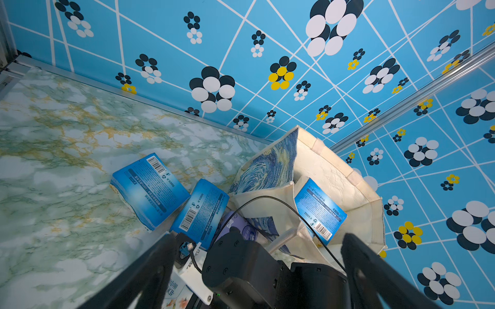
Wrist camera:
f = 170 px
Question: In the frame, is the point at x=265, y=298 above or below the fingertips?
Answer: The point at x=265, y=298 appears below the fingertips in the frame.

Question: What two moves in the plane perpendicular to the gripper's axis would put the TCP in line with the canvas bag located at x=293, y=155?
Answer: You'd move 3.2 inches to the right and 3.8 inches down.

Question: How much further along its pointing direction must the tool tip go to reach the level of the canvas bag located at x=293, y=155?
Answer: About 10.2 inches, forward only.

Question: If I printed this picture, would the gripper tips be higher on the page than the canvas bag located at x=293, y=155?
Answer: No.

